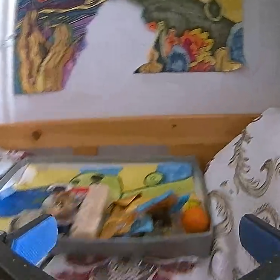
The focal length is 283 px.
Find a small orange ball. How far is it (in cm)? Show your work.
Position in the image: (195, 220)
Opposite edges: (181, 218), (209, 218)
Size in pixels = 209 − 181 = 28 px
Actual size ≈ 3.5 cm
Distance from the camera = focal length × actual size ÷ size in pixels = 283 × 3.5 ÷ 28 = 35.4 cm
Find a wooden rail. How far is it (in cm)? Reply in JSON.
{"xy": [130, 130], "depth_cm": 55.1}
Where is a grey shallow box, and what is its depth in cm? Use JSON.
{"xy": [134, 244], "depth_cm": 31.7}
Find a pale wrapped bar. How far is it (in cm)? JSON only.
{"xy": [90, 216], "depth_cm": 37.0}
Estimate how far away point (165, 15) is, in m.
0.568
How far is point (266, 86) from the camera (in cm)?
58.6
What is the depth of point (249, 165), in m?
0.403
